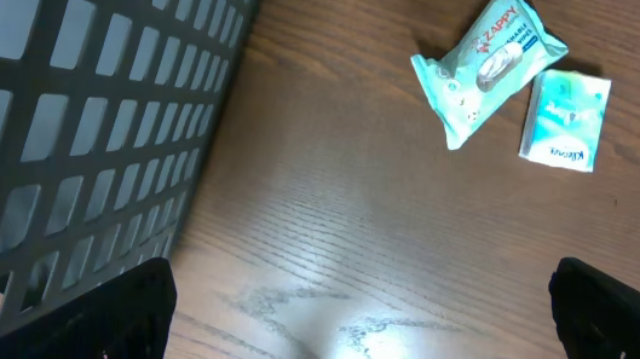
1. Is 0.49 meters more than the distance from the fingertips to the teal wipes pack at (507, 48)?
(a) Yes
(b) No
(a)
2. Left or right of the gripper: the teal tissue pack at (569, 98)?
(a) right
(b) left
(a)
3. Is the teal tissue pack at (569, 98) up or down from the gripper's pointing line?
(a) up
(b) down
(b)
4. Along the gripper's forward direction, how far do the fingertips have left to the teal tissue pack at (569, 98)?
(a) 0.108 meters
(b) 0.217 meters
(b)
